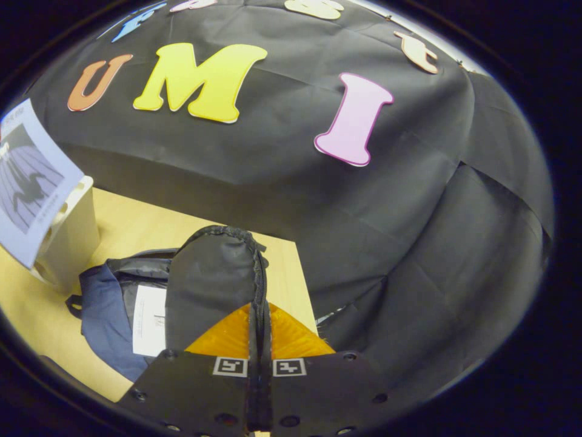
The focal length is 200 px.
Depth estimate for the spot at (179, 341), please. Roughly is fine. -> 106 millimetres
Where along the depth axis is the spot at (322, 319), counting from the camera? Roughly is fine. -> 963 millimetres
Out of the spot at (349, 237) and the spot at (280, 125), which is closer in? -> the spot at (280, 125)
What's the camera depth reading for the spot at (110, 213)? Roughly is fine. -> 452 millimetres
What's the range from the camera to the spot at (367, 165)? Roughly is fine. -> 553 millimetres
distance from the spot at (179, 341) to the spot at (280, 125)? Roughly is fine. -> 541 millimetres
depth of the spot at (170, 172)
Roughly is fine. -> 518 millimetres
